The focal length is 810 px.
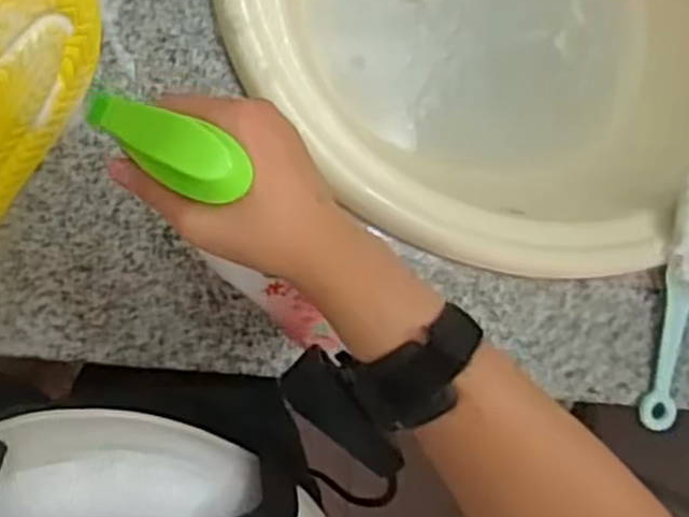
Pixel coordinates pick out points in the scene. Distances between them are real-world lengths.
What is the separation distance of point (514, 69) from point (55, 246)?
1.465ft

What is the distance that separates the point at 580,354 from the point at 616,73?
0.849 feet

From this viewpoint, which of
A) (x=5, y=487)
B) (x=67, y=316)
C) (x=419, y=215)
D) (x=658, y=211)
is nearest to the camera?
(x=5, y=487)

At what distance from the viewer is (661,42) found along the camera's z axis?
0.775m

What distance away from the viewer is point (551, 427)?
0.421 meters

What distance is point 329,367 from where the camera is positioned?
44.8cm

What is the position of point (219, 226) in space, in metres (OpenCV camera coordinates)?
(-0.063, -0.016, 0.406)

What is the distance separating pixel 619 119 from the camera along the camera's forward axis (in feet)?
2.541

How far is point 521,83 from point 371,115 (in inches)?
5.81

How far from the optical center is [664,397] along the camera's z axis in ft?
2.366

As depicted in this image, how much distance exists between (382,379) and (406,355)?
0.057 feet

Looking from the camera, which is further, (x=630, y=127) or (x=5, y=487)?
(x=630, y=127)

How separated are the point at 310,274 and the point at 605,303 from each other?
0.361m

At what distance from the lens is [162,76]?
0.574 meters

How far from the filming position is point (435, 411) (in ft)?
1.361

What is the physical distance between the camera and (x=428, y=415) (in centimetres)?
41.7

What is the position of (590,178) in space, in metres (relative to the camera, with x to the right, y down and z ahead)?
(0.201, -0.072, 0.749)

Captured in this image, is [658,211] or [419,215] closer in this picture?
[419,215]

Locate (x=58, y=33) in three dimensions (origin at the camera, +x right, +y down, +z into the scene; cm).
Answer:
(-18.0, -14.2, 48.1)

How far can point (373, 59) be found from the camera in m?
0.716

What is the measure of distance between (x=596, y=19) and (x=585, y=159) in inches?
5.15

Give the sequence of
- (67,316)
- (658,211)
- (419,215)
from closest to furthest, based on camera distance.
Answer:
(67,316), (419,215), (658,211)
